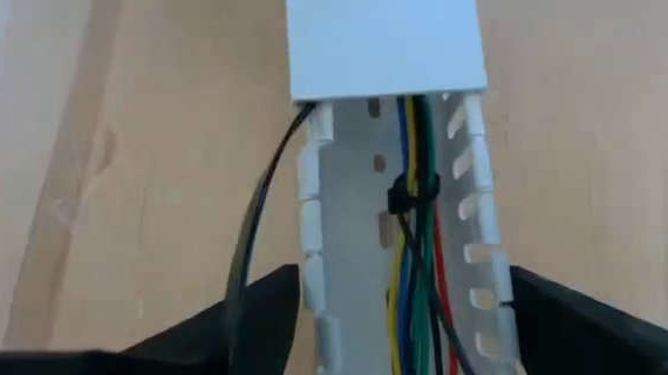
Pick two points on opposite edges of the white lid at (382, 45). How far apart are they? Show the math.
Actual span ≈ 5.1 cm
Opposite edges: (289, 51), (480, 40)
Apparent span = √((480 − 289)² + (51 − 40)²) = 191 px
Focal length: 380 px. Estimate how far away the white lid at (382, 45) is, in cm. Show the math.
Depth = focal length × actual span ÷ apparent span = 380 × 5.1 ÷ 191 = 10.1 cm
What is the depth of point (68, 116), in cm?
15.5
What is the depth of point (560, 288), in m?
0.086
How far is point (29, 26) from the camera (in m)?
0.160
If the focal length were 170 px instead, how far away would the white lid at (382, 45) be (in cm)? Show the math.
Depth = focal length × actual span ÷ apparent span = 170 × 5.1 ÷ 191 = 4.5 cm
